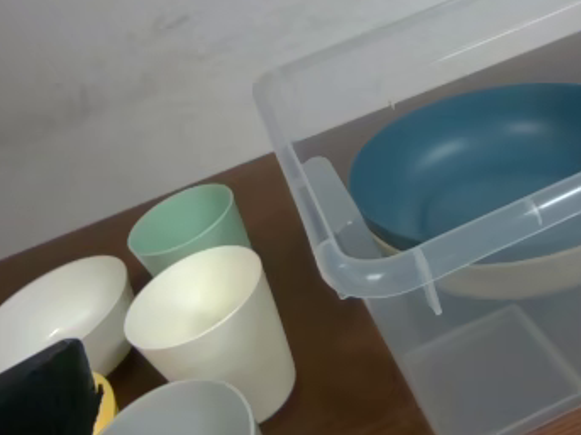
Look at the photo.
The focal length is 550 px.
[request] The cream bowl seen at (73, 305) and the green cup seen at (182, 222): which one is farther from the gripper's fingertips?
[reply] the cream bowl
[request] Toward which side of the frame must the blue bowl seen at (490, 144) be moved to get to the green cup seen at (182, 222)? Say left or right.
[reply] left
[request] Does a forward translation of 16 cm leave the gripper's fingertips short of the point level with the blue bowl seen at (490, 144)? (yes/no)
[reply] yes
